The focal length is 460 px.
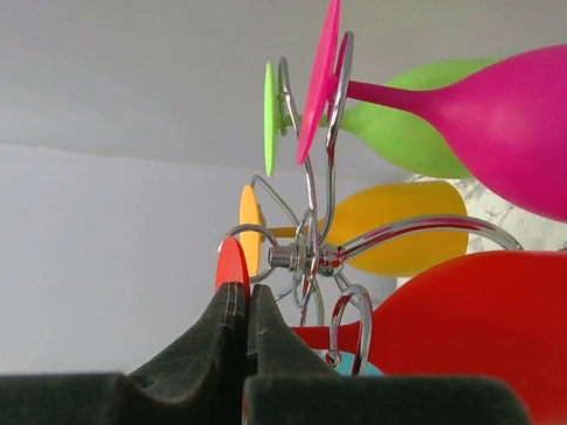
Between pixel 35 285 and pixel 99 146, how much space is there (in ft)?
0.891

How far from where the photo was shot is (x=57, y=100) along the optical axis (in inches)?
21.88

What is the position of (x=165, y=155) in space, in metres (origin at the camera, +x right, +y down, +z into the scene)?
(-0.209, -0.101, 0.809)

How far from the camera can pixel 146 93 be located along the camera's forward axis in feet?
1.717

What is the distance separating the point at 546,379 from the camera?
6.18 inches

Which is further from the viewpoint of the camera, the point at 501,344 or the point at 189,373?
the point at 501,344

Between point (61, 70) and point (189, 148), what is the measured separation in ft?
1.008

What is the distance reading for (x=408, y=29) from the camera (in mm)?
372

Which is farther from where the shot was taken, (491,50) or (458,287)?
(491,50)

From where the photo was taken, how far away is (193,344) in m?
0.090

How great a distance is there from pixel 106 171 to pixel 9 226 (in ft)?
0.629

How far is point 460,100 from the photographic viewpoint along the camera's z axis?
0.207 metres

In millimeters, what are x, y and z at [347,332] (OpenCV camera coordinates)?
(24, 45, 170)

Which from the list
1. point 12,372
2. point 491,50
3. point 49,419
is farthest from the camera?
point 12,372

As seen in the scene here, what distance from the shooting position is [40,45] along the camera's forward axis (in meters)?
0.411

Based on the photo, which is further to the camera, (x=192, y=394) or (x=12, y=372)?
(x=12, y=372)

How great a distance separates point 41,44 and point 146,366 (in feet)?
1.382

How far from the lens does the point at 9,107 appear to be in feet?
1.937

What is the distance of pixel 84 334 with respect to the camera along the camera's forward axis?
782 millimetres

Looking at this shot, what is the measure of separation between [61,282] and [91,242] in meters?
0.087

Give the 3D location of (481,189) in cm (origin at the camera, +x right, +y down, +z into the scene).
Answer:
(27.4, -3.2, 64.3)

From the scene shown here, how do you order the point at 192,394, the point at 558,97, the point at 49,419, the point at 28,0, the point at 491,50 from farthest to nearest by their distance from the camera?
1. the point at 491,50
2. the point at 28,0
3. the point at 558,97
4. the point at 192,394
5. the point at 49,419

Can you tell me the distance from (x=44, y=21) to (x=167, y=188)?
0.492 m
